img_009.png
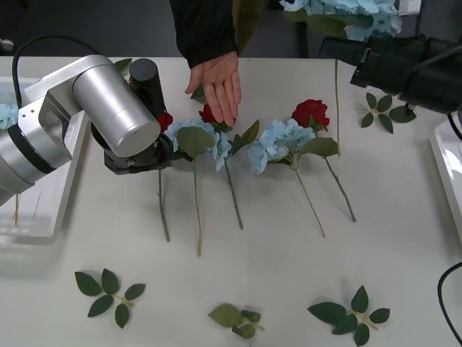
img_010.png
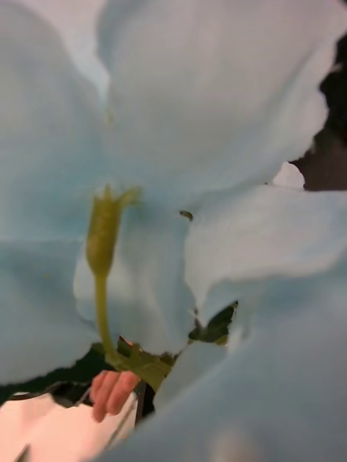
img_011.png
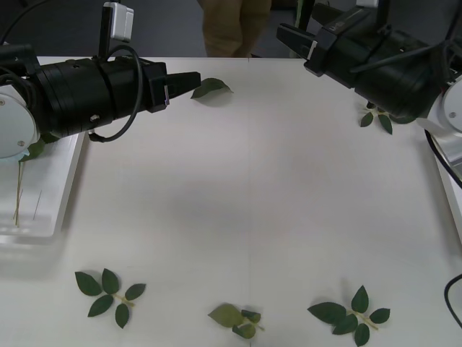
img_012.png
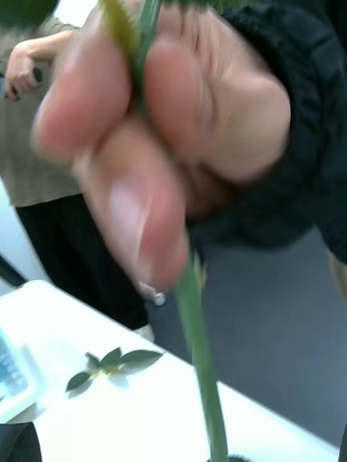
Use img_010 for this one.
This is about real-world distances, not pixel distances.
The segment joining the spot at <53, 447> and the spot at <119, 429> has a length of 0.157 meters.
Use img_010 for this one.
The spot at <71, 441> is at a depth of 0.513 meters.
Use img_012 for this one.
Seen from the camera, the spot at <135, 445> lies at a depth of 0.484 meters.
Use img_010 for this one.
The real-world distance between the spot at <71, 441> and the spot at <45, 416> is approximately 0.130 meters.
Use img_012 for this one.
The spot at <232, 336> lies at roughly 1.721 meters from the camera.
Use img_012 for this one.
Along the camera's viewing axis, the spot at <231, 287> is 2.073 meters out.
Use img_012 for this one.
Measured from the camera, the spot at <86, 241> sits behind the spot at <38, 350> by 0.731 meters.
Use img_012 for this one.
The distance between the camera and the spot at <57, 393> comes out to 0.608 meters.
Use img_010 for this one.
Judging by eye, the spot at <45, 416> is 0.607 meters from the camera.
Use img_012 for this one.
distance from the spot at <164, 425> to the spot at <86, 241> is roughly 1.036 meters
